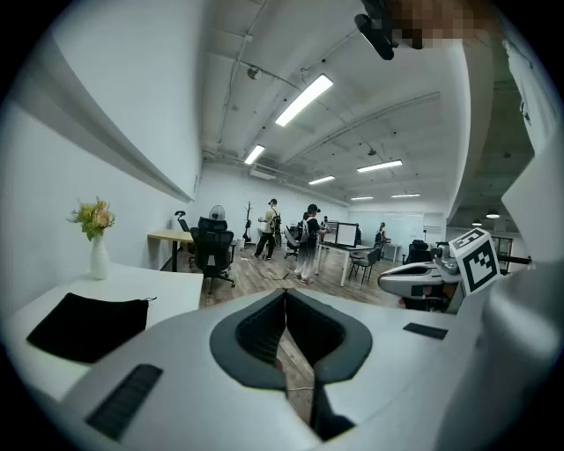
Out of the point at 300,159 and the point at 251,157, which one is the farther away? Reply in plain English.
When the point at 300,159 and the point at 251,157 are compared by camera distance, the farther is the point at 300,159.

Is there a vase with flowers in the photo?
Yes, on the left.

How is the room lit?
The room is lit by long, bright white lights on the ceiling.

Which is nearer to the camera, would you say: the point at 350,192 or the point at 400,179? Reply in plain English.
In this photo, of the point at 350,192 and the point at 400,179, the one closer to the camera is the point at 400,179.

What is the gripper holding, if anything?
Nothing

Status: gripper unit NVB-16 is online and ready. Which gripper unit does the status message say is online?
NVB-16

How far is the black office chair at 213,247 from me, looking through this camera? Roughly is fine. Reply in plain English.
The depth at the black office chair at 213,247 is 1.5 metres.

